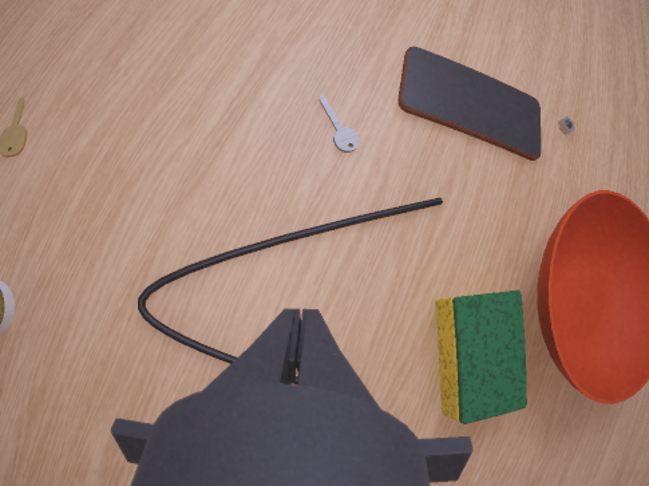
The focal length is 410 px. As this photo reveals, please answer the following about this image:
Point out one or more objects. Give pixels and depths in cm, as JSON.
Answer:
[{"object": "nut", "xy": [566, 125], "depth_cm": 36.6}, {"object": "key", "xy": [341, 131], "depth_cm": 30.9}, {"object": "sponge", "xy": [482, 355], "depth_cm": 26.7}, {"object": "bowl", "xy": [605, 297], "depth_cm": 33.7}, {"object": "phone", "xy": [470, 102], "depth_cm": 33.4}]

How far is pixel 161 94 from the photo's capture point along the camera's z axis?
11.44 inches

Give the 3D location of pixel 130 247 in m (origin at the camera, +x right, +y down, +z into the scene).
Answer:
(-0.138, 0.002, 0.268)

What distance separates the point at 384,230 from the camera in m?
0.31

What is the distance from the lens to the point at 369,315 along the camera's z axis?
0.959 ft

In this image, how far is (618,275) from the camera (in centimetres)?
33.6

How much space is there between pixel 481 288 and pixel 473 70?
0.20 metres

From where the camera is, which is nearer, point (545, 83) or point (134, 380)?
point (134, 380)

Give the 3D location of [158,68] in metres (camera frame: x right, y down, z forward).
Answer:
(-0.135, -0.143, 0.294)

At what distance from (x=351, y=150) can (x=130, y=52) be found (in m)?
0.20

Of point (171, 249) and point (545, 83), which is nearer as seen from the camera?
point (171, 249)

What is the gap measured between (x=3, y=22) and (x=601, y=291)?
2.140 ft

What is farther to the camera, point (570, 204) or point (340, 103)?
point (570, 204)

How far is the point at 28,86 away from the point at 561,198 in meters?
0.50

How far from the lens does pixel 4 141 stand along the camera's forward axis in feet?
0.84

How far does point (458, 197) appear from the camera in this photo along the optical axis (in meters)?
0.32

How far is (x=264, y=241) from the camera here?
281 mm

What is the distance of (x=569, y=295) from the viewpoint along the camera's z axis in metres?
0.33
